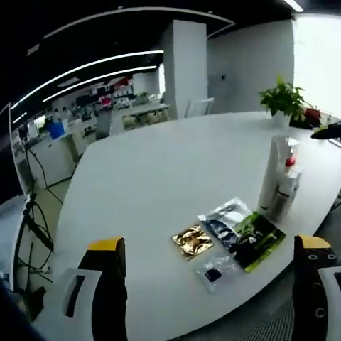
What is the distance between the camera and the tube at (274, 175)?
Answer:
Around 21.3 cm.
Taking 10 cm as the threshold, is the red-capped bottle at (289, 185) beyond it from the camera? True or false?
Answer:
True.
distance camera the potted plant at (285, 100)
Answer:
Around 70.0 cm.
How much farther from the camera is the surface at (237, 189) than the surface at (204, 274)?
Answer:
Around 16.9 cm.
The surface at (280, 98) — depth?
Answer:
Around 73.5 cm.
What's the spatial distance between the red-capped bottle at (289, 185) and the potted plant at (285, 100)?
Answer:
Around 89.1 cm.
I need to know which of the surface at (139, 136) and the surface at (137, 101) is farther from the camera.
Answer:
The surface at (137, 101).
